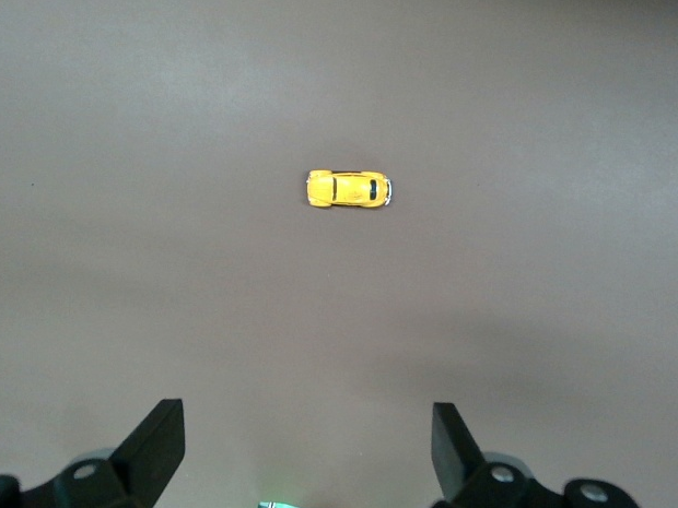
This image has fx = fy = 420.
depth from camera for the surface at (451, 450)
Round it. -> 12 centimetres
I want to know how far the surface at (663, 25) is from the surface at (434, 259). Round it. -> 40 centimetres
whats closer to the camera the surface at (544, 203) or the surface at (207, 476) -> The surface at (544, 203)
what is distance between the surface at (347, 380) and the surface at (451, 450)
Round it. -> 52 centimetres
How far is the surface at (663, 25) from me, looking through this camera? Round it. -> 52 centimetres
